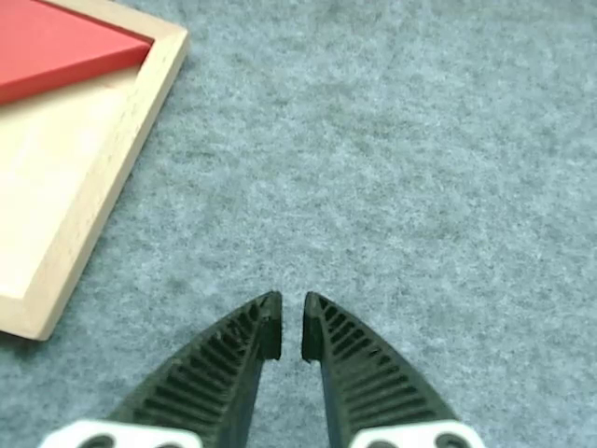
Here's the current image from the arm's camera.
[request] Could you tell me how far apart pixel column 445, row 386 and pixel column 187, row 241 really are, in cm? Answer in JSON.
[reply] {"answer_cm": 10.2}
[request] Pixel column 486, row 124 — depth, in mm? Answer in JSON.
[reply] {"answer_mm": 182}
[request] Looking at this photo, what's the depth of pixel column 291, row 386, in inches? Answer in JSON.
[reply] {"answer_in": 5.4}
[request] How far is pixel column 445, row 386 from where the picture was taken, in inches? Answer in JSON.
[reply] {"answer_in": 5.8}
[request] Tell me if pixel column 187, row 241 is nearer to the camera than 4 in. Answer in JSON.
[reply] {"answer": false}
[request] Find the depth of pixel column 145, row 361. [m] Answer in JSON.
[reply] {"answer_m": 0.132}
